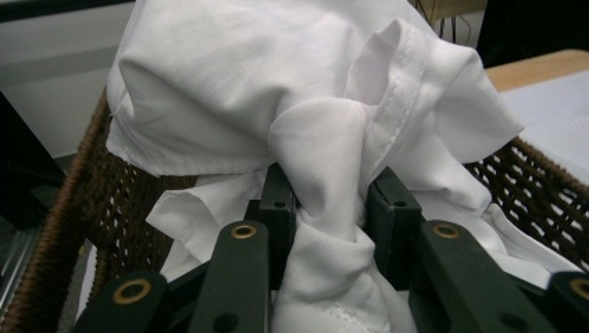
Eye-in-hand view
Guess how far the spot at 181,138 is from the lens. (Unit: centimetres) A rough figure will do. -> 11 cm
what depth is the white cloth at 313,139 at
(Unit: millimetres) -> 84 mm
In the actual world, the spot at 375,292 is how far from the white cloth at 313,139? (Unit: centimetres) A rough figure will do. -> 4 cm
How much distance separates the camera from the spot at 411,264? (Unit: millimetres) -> 76 mm
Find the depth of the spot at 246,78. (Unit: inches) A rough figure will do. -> 4 in
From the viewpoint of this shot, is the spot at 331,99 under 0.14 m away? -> yes
